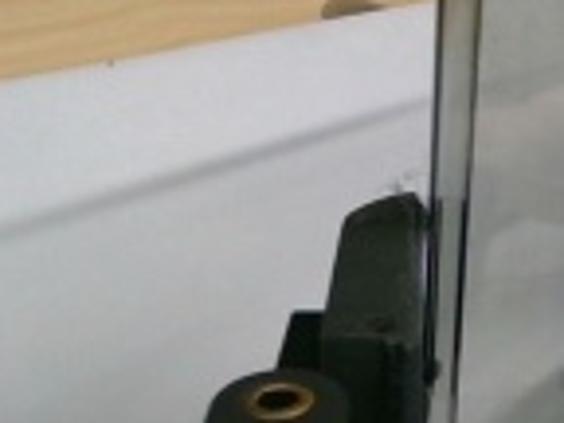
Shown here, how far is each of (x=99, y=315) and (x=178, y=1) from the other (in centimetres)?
18.7

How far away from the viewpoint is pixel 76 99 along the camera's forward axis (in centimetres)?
26.1

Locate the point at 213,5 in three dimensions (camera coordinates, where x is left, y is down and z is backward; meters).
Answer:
(0.027, -0.086, -0.364)

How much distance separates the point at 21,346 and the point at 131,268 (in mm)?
34

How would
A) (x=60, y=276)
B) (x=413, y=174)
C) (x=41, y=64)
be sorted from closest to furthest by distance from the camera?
1. (x=60, y=276)
2. (x=413, y=174)
3. (x=41, y=64)

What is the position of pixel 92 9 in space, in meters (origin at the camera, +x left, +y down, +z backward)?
(0.070, -0.076, -0.337)

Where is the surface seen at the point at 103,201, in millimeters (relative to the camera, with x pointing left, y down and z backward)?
(45, -3, -233)

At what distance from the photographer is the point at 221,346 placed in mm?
208

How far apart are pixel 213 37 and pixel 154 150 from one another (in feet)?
0.356

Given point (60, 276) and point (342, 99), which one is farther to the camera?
point (342, 99)

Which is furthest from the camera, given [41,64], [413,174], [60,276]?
[41,64]

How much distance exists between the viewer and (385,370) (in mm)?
77

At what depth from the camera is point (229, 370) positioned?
20.3 centimetres

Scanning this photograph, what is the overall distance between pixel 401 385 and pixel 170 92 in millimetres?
210

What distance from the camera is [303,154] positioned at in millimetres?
270

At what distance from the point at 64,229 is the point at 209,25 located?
0.509 feet

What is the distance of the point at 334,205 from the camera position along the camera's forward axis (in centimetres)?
25.6

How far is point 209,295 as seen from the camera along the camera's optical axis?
0.218 m

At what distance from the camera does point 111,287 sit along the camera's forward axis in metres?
0.212

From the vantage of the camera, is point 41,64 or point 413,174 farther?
point 41,64

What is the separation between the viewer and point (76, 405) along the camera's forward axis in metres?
0.187

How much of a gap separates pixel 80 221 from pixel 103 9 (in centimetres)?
14.0
